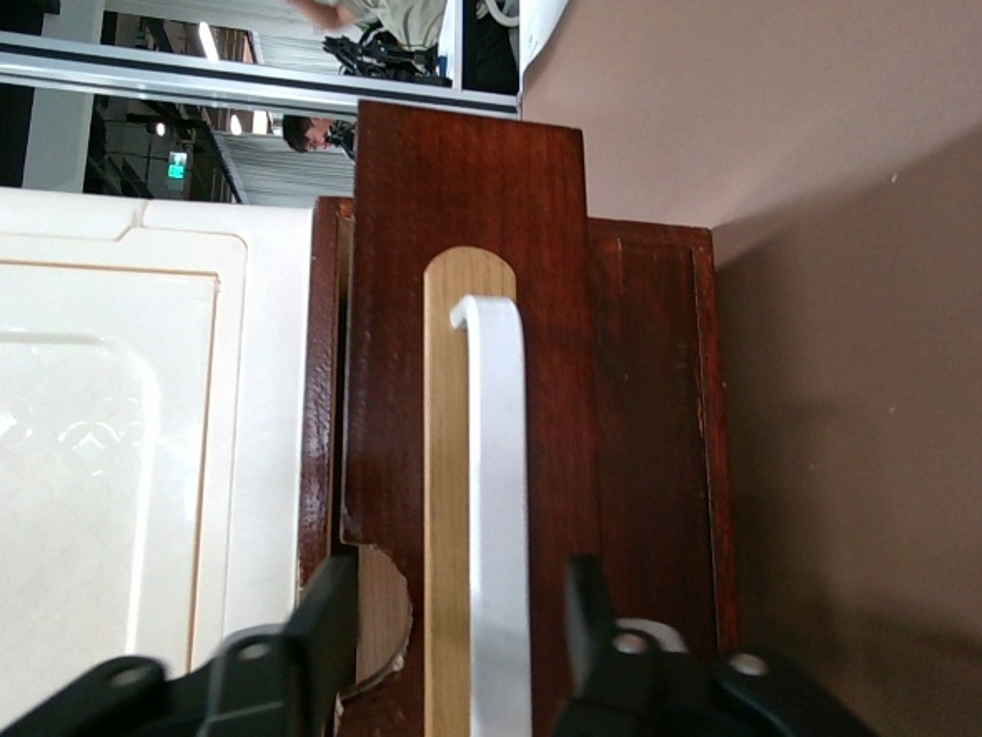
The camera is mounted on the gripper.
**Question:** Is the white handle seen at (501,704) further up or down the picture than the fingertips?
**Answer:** down

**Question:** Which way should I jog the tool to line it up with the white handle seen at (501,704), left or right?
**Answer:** right

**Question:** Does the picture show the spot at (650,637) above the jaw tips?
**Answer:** no

